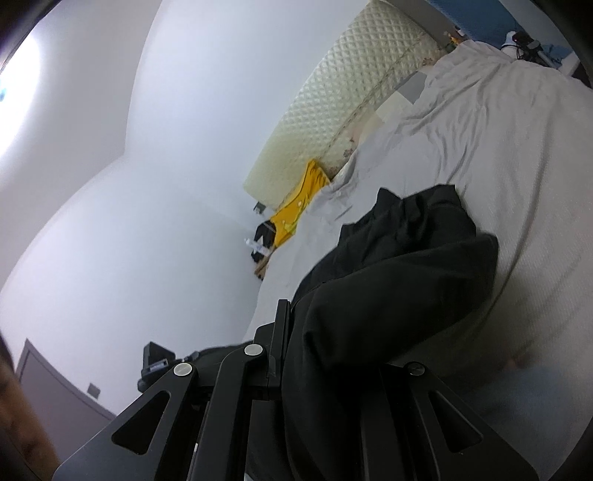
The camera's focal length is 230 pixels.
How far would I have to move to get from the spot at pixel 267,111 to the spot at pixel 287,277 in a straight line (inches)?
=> 42.0 in
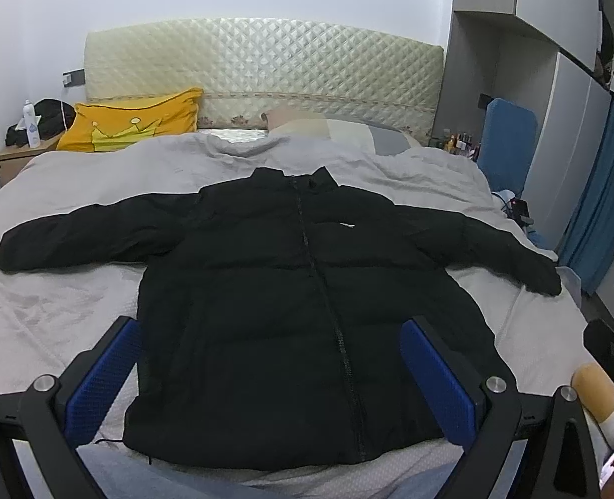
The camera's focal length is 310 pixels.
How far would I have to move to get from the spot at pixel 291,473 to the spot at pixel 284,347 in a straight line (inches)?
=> 5.9 in
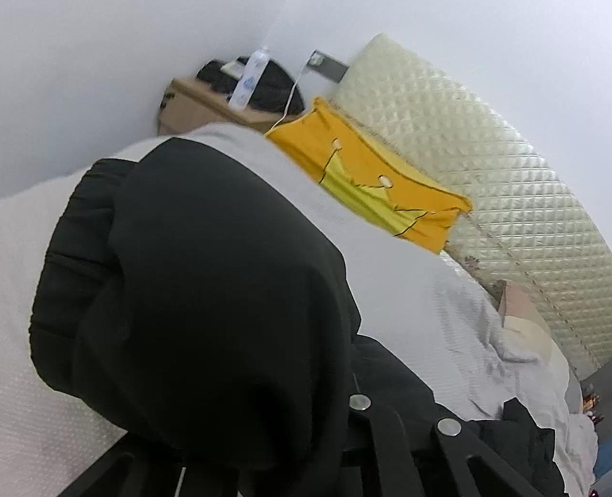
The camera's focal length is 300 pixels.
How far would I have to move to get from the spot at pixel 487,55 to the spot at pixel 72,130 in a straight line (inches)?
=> 53.7 in
